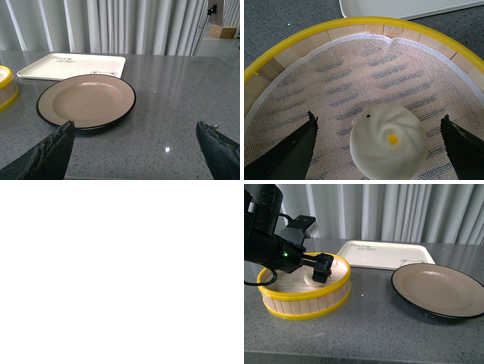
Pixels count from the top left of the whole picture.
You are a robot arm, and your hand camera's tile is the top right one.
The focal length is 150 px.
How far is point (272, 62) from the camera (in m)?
0.121
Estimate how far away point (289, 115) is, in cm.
13.1
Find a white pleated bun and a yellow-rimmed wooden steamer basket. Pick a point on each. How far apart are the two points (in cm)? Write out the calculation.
White pleated bun: pixel (389, 146), depth ≈ 9.0 cm
Yellow-rimmed wooden steamer basket: pixel (293, 41), depth ≈ 12.2 cm
Gap across the image ≈ 10.4 cm
Depth gap = 12.2 - 9.0 = 3.2 cm
Total distance = √(gap across the image² + depth gap²) = √(10.4² + 3.2²) = 10.9 cm
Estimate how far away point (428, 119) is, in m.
0.126
